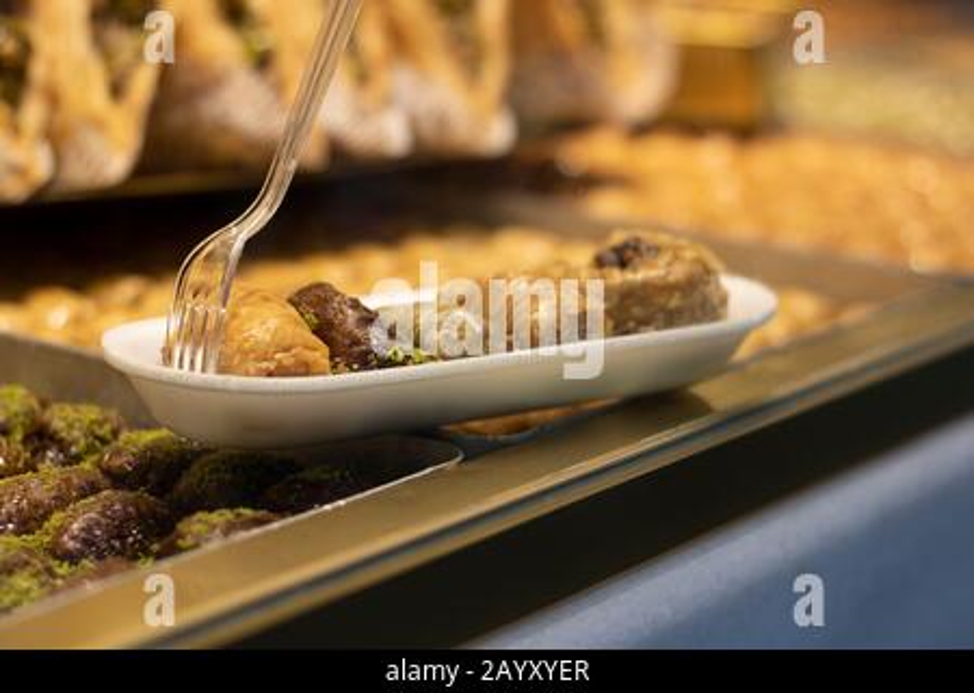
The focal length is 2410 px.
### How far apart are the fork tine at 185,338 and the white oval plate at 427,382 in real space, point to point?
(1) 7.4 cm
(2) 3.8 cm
1

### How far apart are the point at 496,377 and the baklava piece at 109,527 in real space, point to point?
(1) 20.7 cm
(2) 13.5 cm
2

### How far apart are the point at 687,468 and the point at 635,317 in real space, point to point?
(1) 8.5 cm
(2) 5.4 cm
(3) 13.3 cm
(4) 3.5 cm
2

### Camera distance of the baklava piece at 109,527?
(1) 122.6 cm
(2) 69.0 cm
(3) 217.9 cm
2

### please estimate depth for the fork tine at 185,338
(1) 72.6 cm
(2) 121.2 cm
1

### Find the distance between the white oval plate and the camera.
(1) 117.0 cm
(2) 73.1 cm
2

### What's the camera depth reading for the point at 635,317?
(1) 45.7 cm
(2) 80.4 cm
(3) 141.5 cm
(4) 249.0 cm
2

